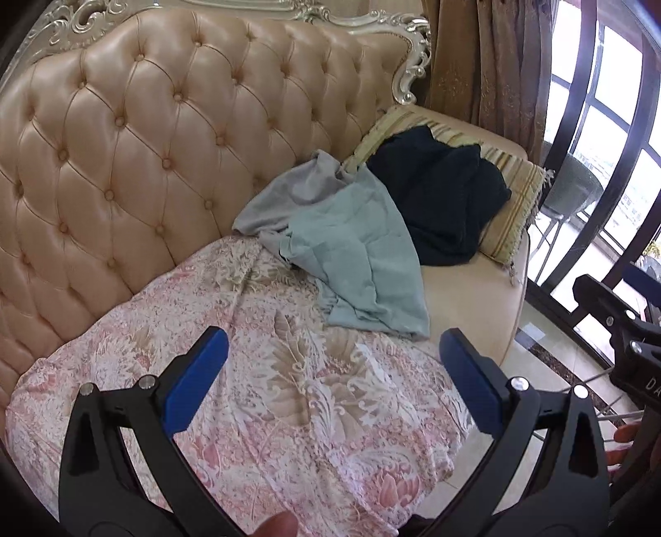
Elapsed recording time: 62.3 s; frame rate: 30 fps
Compute the depth of the spot at (x=316, y=306) in camera coordinates. Use meters.
0.398 metres.
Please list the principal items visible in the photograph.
The photograph shows a tufted sofa, a floral cloth, several crumpled garments, a striped cushion, a curtain, a chair, windows and black gripper parts with blue pads.
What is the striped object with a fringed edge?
A cushion
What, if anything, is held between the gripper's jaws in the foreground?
Nothing
At what distance from the camera does the spot at (x=324, y=273) appear (meters)?
0.413 metres.
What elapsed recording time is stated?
The stated elapsed recording time is 62.3 s.
I want the one farther from the camera, the spot at (x=197, y=395) or the pale blue-green crumpled garment near (x=363, y=264).
The pale blue-green crumpled garment near (x=363, y=264).
